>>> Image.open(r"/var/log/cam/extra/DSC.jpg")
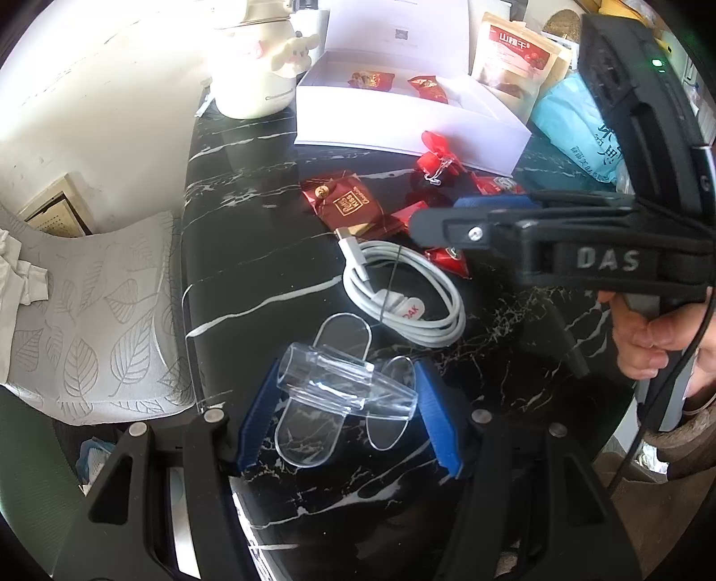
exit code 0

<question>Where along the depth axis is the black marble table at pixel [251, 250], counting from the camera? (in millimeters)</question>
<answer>159 millimetres</answer>
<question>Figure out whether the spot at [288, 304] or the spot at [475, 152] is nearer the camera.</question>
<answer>the spot at [288, 304]</answer>
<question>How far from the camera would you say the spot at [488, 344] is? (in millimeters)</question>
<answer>138 millimetres</answer>
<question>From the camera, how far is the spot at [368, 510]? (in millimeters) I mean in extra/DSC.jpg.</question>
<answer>91 millimetres</answer>
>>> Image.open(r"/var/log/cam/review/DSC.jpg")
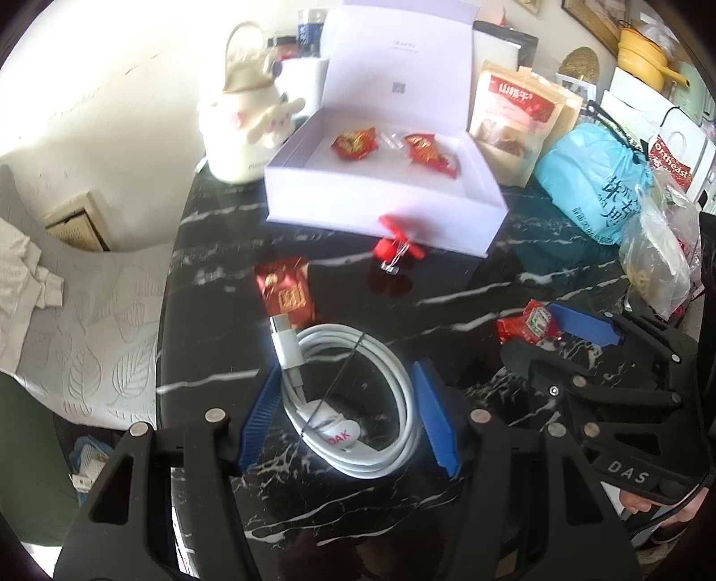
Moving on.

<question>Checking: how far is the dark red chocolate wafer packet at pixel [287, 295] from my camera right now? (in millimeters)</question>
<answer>193 millimetres</answer>
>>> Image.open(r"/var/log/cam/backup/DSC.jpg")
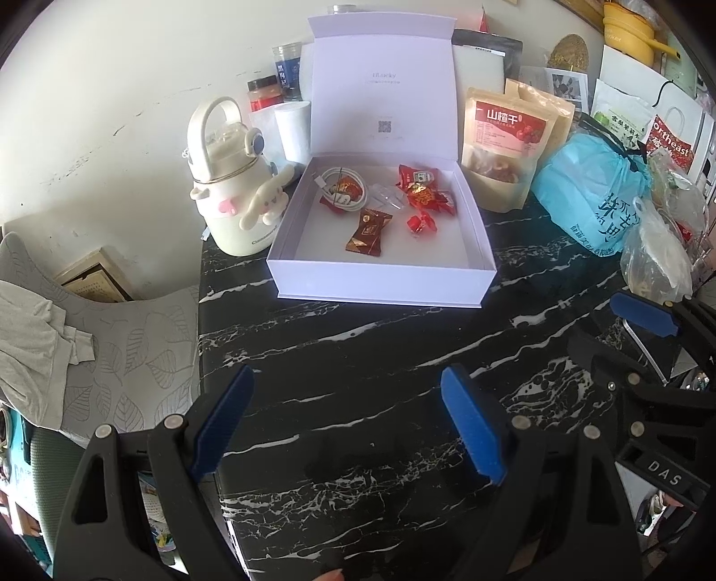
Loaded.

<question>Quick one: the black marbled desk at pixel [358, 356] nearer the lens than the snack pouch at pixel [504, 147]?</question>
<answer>yes</answer>
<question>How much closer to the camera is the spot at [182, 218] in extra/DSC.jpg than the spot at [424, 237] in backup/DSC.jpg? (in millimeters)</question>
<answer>156 millimetres</answer>
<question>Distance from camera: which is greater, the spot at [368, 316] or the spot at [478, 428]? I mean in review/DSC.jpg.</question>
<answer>the spot at [368, 316]</answer>
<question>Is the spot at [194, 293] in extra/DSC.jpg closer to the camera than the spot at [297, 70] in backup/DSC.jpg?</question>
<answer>yes</answer>
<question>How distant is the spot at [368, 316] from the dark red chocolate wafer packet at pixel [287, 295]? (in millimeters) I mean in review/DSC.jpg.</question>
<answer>61 millimetres</answer>
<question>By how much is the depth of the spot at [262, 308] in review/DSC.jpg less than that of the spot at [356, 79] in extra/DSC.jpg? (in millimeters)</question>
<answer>87 millimetres</answer>
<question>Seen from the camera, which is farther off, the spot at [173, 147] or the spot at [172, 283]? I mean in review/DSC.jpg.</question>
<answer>the spot at [173, 147]</answer>
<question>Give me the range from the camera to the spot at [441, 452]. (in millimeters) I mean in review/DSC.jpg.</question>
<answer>67 millimetres</answer>
